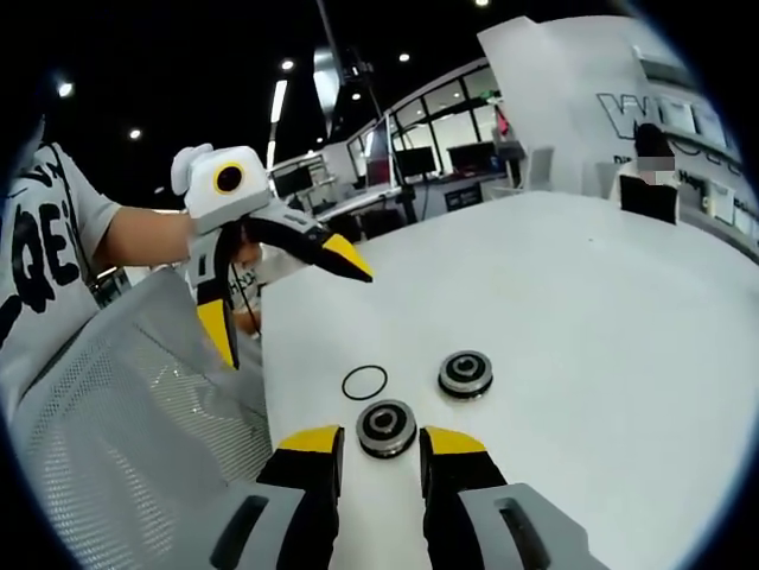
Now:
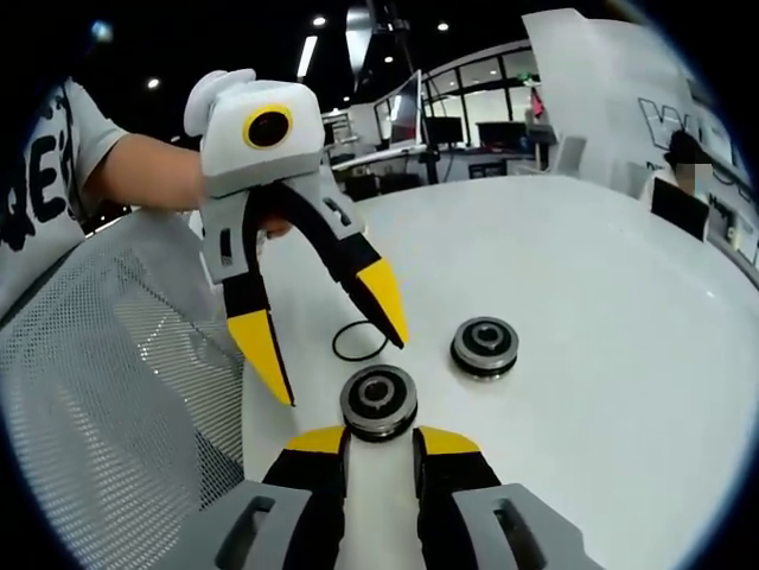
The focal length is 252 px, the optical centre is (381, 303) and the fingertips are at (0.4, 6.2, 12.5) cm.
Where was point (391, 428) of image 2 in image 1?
[397, 446]
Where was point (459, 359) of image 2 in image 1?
[445, 387]
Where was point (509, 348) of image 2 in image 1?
[484, 373]
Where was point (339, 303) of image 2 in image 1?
[341, 348]
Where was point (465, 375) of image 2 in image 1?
[452, 399]
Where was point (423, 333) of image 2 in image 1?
[415, 369]
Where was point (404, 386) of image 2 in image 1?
[404, 414]
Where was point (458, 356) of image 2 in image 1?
[444, 385]
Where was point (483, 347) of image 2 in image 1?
[463, 375]
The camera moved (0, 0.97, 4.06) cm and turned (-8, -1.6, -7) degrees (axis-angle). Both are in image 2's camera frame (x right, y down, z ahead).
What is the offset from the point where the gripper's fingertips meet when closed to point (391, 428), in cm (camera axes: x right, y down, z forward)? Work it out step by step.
Same point in image 1: (397, 446)
Lens distortion: too large to triangulate
Depth by eye ≈ 11.5 cm
Right of the camera ≈ 0.5 cm
Down from the camera ≈ 6.2 cm
From the fingertips = (right, down, depth) − fingertips = (0.5, 6.2, 11.5) − (0.4, 6.2, 12.5) = (0.1, 0.0, -1.0) cm
Between the fingers? yes
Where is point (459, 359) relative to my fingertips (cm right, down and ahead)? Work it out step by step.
Same point in image 1: (445, 387)
Lens distortion: small
Corrected for the turn = (445, 387) rotated by (8, 1.6, 7) degrees = (442, 357)
Disparity in x = 442 − 459 = -17 px
Pixels from centre = 442 − 381 = 61 px
Depth = (focal length × move right − pixels from centre × move ahead) / disparity = (252 × 0 − 61 × 4.06) / (-17) = (0 − 247.66) / (-17) = -247.66 / (-17) = 14.6 cm
Right of the camera ≈ 4.7 cm
Down from the camera ≈ 3.4 cm
From the fingertips = (right, down, depth) − fingertips = (4.7, 3.4, 14.6) − (0.4, 6.2, 12.5) = (4.3, -2.8, 2.1) cm
Between the fingers? no
